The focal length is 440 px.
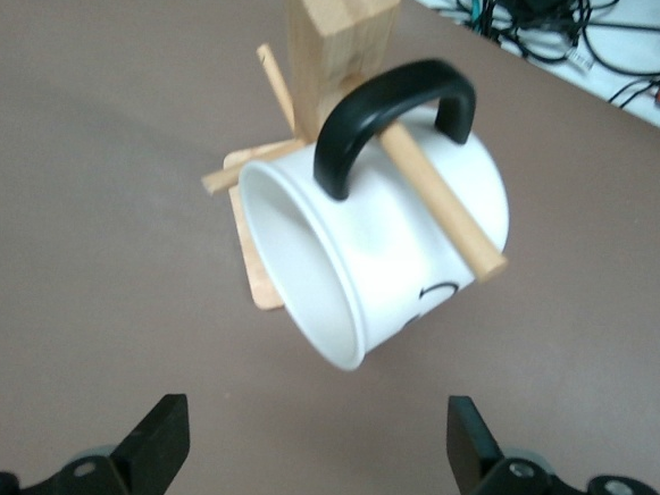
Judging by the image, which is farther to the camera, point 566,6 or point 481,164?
point 566,6

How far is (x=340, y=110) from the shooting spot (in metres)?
0.137

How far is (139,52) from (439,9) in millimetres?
333

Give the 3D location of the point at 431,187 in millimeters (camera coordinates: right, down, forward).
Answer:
(30, -18, 129)

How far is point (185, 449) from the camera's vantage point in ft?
0.501

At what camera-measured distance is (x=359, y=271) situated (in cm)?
15.0

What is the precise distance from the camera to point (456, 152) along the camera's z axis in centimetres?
17.2

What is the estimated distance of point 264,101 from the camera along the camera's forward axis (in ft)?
1.543

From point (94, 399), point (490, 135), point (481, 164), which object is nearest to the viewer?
point (481, 164)

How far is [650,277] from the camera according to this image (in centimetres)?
46.5

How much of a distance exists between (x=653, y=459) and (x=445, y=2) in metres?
0.544

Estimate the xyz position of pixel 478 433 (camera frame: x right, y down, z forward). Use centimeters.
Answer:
(4.2, 5.3, 12.2)

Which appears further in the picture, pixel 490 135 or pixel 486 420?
pixel 490 135

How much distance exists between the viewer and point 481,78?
1.587ft

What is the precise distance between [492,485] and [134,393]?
1.344 ft

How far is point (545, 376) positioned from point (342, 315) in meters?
0.340

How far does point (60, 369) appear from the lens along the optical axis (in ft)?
1.406

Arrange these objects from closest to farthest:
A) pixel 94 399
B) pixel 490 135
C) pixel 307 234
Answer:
pixel 307 234
pixel 94 399
pixel 490 135

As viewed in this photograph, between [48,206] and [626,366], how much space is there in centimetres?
62.1

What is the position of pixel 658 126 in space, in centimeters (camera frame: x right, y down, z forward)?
(37.8, -13.9, 49.1)

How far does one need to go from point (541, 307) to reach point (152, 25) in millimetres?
510

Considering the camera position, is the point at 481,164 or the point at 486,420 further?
the point at 486,420

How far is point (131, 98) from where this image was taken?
465 millimetres
